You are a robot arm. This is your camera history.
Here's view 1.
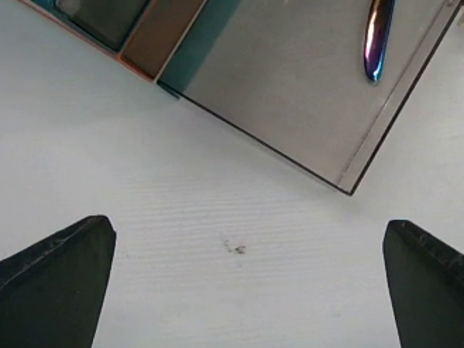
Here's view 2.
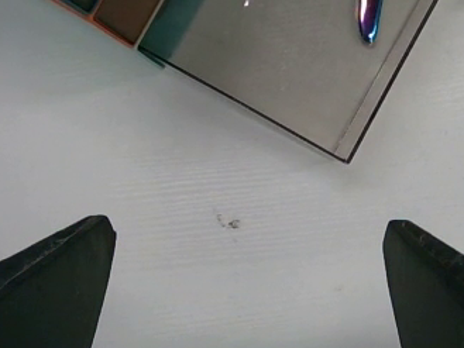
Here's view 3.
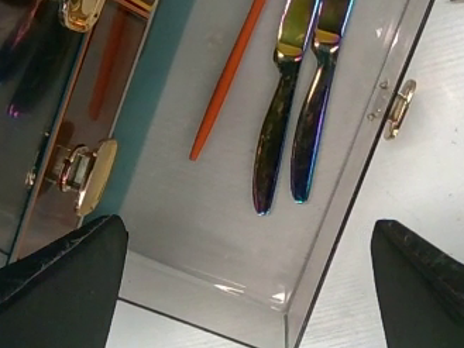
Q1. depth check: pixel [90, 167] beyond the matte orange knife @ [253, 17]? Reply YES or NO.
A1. NO

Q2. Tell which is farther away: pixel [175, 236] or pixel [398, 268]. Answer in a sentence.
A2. My answer is pixel [175, 236].

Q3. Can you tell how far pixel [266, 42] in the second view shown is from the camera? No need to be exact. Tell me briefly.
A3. Somewhere near 39 cm.

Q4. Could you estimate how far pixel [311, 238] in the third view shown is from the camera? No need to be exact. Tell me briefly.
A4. Around 38 cm.

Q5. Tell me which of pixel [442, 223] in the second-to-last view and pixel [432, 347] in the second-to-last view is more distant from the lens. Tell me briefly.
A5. Farther: pixel [442, 223] in the second-to-last view

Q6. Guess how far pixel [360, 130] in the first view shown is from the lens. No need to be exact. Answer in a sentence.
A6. It's about 41 cm away.

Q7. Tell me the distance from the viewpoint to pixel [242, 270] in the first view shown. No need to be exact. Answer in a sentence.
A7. I'd say 41 cm.

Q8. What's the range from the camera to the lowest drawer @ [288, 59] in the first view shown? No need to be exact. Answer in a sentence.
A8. The camera is 41 cm from the lowest drawer @ [288, 59] in the first view shown.

